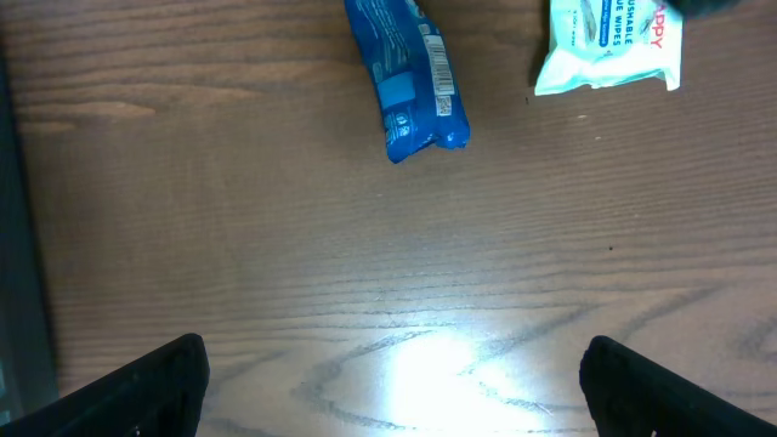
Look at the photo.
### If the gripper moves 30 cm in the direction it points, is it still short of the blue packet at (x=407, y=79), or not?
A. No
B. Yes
A

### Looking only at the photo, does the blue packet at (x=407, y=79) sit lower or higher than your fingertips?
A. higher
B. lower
A

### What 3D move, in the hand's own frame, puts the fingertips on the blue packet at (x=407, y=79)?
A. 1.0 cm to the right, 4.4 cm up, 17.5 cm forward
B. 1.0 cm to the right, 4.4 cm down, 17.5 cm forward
A

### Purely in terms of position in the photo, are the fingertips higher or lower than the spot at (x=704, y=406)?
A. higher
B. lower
A

